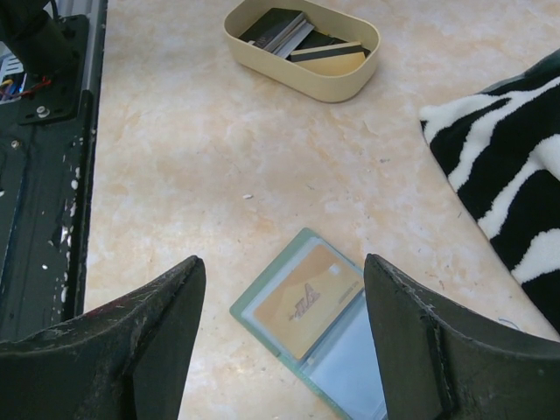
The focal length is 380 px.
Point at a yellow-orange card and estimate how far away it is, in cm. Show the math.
Location: (297, 311)
Endpoints: (274, 337), (345, 262)
Span in the image = √((345 - 274)² + (337 - 262)²) = 103 px
Physical span ≈ 8.7 cm
Distance = focal length × physical span / span in the image = 380 × 8.7 / 103 = 32.1 cm
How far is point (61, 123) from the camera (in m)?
0.452
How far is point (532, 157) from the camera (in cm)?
32.8
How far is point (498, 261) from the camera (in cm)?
33.2
